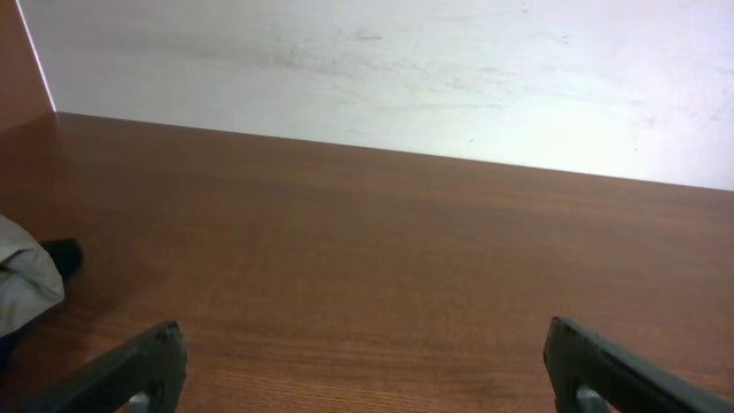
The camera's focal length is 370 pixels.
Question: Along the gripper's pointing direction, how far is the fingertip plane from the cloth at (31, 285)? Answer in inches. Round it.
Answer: 5

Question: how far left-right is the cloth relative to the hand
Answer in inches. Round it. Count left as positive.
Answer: 9

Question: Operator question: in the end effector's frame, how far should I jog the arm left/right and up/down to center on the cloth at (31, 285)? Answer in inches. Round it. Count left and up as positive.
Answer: 9, -3

